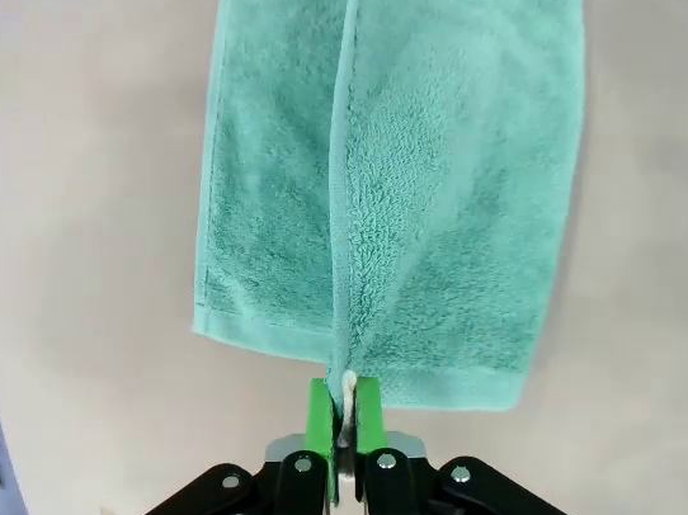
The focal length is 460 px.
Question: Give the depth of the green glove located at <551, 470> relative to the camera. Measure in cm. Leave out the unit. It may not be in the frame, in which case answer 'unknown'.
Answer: unknown

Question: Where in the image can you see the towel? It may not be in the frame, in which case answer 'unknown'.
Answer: <385, 176>

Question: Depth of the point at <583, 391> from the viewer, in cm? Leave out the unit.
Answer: 24.8

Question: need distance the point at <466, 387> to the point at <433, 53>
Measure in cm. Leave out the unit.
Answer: 16.8

